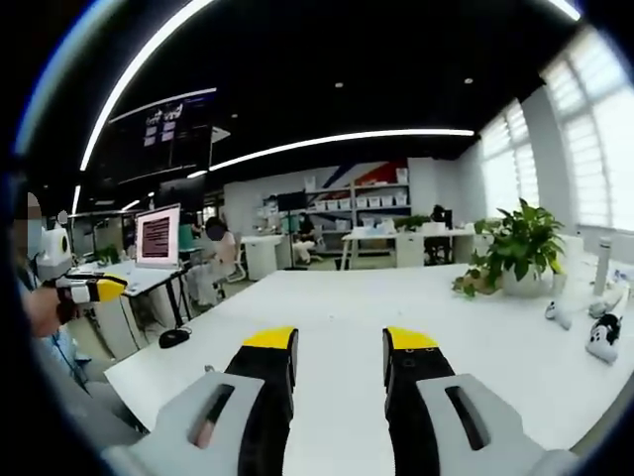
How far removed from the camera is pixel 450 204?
16.507 ft

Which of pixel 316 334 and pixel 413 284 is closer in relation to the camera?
pixel 316 334

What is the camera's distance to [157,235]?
2.083ft

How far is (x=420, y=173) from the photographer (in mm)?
5257

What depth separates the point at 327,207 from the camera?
5.930 m

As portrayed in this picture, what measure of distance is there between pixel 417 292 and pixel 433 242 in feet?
11.318

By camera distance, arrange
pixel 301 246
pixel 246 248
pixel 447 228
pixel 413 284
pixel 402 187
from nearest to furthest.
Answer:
pixel 413 284 → pixel 447 228 → pixel 246 248 → pixel 301 246 → pixel 402 187

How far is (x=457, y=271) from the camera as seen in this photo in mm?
989

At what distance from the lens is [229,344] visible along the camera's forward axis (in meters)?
0.476

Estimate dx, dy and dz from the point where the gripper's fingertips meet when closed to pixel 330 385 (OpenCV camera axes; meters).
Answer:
(-0.020, 0.238, 0.211)

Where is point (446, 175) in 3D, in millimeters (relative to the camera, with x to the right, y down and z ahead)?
(3103, -1714, 5072)

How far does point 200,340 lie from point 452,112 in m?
4.629

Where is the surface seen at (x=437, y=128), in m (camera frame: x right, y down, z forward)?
(2.024, -2.133, 3.380)

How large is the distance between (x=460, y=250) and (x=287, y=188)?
475.7 centimetres

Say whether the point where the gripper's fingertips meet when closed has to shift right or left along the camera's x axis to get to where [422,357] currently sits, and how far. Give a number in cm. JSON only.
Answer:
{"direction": "right", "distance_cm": 2.4}

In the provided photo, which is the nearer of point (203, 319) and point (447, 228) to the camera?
point (203, 319)

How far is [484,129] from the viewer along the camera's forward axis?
10.130ft

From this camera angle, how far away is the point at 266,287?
100.6cm

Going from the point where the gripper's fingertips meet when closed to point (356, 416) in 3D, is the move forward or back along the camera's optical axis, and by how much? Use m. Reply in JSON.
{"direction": "forward", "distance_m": 0.125}

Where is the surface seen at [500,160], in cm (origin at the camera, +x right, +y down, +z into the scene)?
(305.2, -140.7, 275.9)

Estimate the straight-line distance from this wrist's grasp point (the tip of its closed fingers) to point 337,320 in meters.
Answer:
0.541

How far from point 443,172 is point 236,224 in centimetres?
633.6

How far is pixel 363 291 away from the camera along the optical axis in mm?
880

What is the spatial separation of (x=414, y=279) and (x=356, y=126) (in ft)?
12.954

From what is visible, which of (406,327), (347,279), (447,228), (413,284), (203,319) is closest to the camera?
(406,327)

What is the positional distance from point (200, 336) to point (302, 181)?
5.703 m
